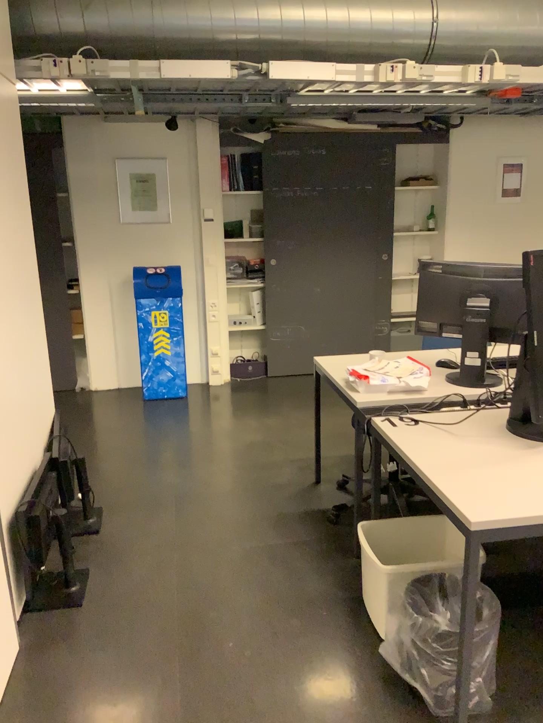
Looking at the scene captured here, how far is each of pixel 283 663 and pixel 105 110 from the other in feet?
10.0

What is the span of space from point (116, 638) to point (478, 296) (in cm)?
204

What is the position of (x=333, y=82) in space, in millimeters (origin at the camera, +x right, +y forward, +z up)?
(326, 3096, 1398)

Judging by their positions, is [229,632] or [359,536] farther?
[359,536]

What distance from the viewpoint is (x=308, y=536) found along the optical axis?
286 cm

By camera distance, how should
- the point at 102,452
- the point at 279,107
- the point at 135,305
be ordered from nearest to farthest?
the point at 279,107 → the point at 102,452 → the point at 135,305

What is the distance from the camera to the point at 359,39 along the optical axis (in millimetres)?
3156

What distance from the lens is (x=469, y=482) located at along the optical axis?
5.75ft

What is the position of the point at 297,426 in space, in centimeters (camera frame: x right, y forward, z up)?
(19, 434, -53)

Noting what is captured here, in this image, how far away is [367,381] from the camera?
2.67m

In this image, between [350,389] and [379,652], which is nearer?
[379,652]

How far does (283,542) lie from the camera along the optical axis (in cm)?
281

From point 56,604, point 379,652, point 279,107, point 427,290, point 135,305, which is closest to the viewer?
point 379,652

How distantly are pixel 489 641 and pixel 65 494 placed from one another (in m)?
1.84

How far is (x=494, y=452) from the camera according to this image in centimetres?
197

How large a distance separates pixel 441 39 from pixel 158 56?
4.96 ft

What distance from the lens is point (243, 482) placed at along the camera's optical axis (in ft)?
11.2

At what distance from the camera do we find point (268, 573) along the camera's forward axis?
256 centimetres

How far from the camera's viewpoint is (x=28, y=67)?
2.88m

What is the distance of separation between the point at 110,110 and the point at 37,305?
1.51 metres

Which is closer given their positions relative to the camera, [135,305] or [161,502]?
[161,502]

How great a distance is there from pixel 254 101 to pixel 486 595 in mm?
2694

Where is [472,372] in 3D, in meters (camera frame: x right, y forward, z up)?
(0.96, 2.88, -0.09)
